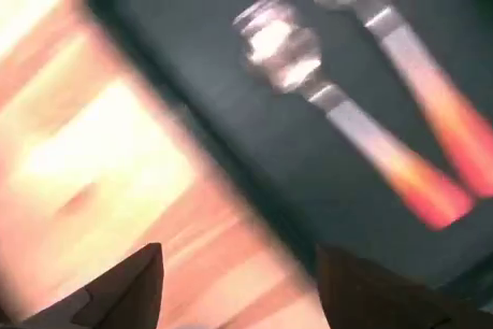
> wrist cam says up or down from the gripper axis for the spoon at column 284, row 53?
Up
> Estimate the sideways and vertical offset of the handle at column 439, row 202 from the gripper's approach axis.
Right: 5.3 in / down: 0.8 in
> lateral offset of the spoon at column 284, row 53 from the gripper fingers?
Right: 1.6 in
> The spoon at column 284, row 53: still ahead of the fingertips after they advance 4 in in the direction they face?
Yes
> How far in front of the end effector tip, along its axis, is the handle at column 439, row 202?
Roughly 4.1 in
